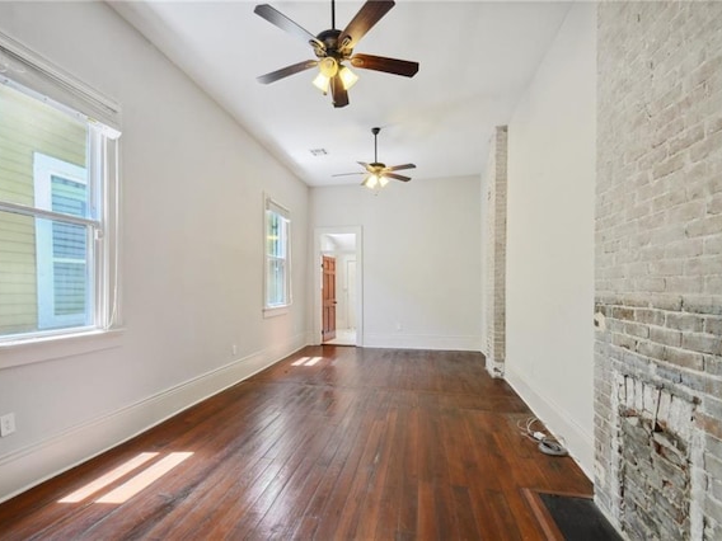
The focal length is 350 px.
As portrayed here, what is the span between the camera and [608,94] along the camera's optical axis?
1.99 meters

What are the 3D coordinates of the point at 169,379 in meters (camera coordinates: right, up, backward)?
(-1.76, -1.00, -3.14)

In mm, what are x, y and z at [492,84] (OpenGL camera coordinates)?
(1319, 1878, -3600)

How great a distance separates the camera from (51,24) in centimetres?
212

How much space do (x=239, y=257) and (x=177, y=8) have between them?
2615mm

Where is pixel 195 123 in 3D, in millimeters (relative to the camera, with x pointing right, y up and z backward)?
(-1704, 1503, -3526)

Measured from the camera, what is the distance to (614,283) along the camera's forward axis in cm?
193

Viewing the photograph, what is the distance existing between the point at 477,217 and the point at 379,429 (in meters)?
4.82

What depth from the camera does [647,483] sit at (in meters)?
1.66

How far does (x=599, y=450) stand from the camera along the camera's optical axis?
2.06 m

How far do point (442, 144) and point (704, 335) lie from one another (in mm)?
4323

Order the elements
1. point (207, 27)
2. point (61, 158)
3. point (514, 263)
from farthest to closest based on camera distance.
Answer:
point (514, 263), point (207, 27), point (61, 158)

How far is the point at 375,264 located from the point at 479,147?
9.32ft

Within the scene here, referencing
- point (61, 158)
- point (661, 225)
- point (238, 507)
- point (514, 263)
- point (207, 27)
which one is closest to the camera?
point (661, 225)

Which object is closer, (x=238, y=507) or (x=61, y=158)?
(x=238, y=507)

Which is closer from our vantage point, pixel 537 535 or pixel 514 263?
pixel 537 535

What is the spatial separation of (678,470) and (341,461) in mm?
1791

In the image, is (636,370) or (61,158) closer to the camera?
(636,370)

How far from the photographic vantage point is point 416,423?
3148 millimetres

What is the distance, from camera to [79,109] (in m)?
2.28

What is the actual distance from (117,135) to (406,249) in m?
5.16

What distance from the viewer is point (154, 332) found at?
9.71 feet

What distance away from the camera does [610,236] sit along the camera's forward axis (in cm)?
196
